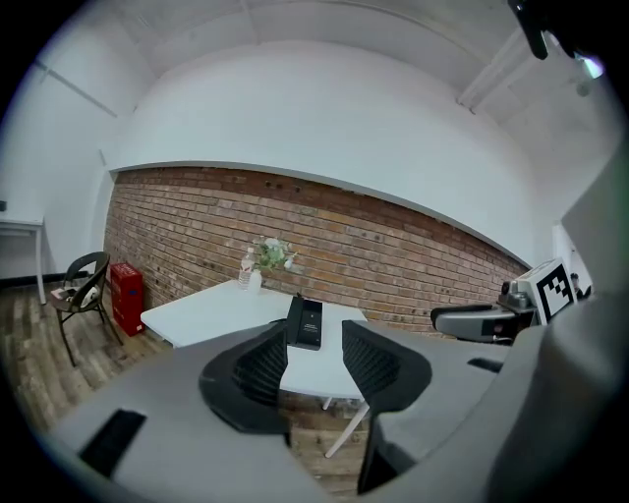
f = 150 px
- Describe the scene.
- A gripper with dark ridged fingers points towards a table holding a dark box-like object and a vase of flowers. Behind it is a wall with brick on its lower part and plain white above. To the left, a chair and a red cabinet or box stand on a wood-look floor.
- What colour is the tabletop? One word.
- White
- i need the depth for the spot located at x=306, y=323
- about 45.6 centimetres
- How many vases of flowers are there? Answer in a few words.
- Just one
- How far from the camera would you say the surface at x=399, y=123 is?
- about 72.3 centimetres
